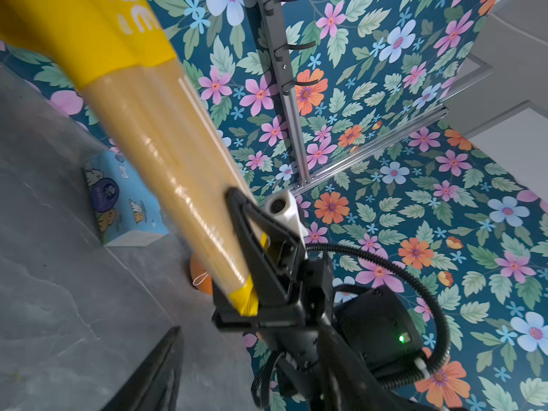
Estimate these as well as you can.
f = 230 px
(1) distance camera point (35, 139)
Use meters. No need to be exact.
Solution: 0.29 meters
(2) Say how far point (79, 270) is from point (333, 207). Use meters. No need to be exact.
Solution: 0.74 meters
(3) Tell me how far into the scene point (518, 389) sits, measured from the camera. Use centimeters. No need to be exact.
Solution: 57 centimeters
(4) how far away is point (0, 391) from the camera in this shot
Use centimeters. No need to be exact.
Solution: 16 centimeters
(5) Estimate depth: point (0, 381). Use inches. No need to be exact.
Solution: 6 inches
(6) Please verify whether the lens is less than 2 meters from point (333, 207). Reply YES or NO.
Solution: YES
